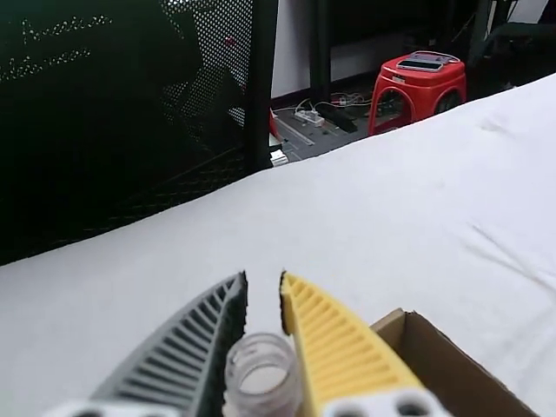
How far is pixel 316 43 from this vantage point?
1.800m

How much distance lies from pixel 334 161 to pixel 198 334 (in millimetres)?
280

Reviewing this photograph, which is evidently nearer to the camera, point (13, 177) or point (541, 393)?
point (541, 393)

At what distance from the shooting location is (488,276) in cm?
24.8

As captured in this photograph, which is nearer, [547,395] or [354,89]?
[547,395]

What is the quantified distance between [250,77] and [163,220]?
0.217 metres

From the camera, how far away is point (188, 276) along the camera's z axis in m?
0.265

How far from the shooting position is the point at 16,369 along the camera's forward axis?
0.727 ft

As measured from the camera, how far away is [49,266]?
0.283 m

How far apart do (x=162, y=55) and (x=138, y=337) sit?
284 mm

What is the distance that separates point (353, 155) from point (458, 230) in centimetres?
12.0

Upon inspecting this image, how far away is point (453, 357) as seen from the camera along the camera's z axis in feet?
0.546

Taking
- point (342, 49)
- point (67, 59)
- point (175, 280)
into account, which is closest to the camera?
point (175, 280)

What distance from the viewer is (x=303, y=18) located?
181.6 centimetres

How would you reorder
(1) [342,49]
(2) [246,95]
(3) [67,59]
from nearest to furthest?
1. (3) [67,59]
2. (2) [246,95]
3. (1) [342,49]

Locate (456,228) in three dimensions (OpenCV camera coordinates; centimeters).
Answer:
(12.8, 1.3, 28.1)

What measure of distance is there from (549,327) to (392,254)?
0.311 feet

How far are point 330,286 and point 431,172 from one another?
5.98 inches

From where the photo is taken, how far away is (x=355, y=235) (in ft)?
0.929

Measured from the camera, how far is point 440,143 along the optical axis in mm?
366

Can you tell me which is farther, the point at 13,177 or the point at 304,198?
the point at 13,177

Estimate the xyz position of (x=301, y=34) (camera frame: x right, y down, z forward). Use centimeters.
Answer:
(11.2, -82.8, 185.3)

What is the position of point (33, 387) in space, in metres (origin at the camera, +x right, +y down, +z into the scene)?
(-0.133, 0.096, 0.213)
